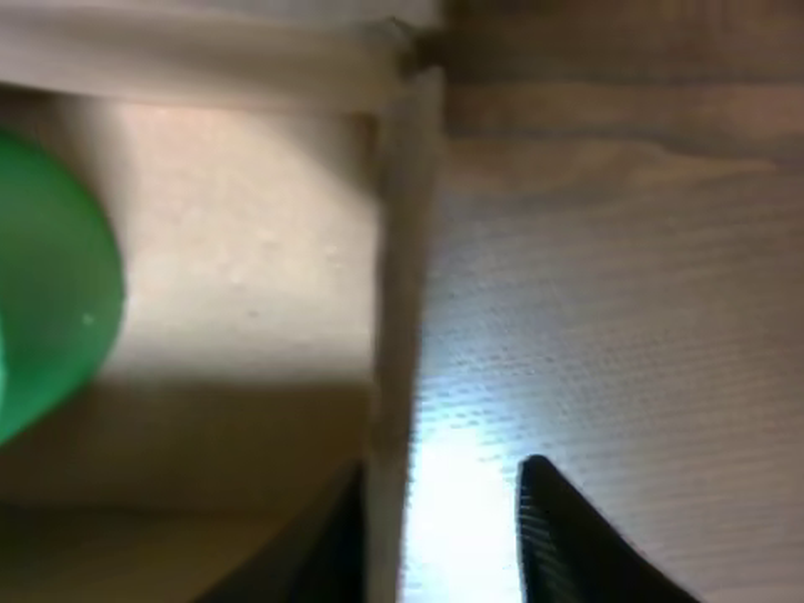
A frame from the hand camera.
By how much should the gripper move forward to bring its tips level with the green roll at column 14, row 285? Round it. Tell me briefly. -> Estimated 4 cm.
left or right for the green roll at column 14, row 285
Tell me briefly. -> Left, I think.
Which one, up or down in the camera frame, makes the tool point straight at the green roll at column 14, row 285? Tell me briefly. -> Up, in the image.
